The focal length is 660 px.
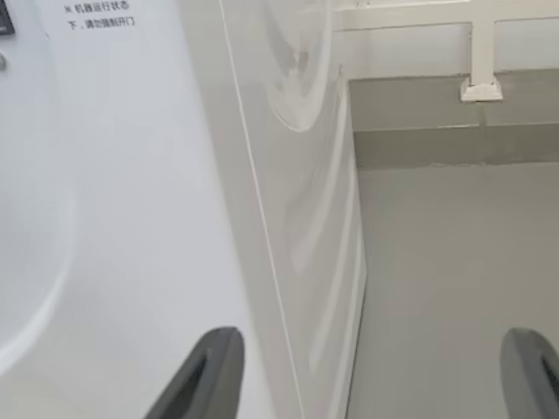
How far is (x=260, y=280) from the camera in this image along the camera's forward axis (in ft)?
1.184

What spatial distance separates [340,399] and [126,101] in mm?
403

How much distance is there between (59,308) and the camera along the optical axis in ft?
1.215

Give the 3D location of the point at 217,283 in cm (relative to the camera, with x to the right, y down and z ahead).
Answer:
(-3.2, 3.8, 33.8)

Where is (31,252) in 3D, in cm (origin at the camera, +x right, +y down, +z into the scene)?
(-13.6, 2.4, 37.4)

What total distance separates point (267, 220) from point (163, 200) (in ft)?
0.232

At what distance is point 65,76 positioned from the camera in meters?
0.292

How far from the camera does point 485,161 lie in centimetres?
105.4

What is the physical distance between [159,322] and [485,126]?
0.804m

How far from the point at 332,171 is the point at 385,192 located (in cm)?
46.4

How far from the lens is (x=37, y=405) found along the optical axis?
0.420m

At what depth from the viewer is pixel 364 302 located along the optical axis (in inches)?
31.53

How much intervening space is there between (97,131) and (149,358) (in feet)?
0.465

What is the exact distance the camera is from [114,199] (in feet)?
1.059

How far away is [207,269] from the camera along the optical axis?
335 mm

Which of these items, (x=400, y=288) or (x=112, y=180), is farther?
(x=400, y=288)

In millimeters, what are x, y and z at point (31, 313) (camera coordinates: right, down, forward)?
(-144, 61, 393)

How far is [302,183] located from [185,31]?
0.199 m

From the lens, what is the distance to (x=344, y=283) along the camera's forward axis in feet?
2.072
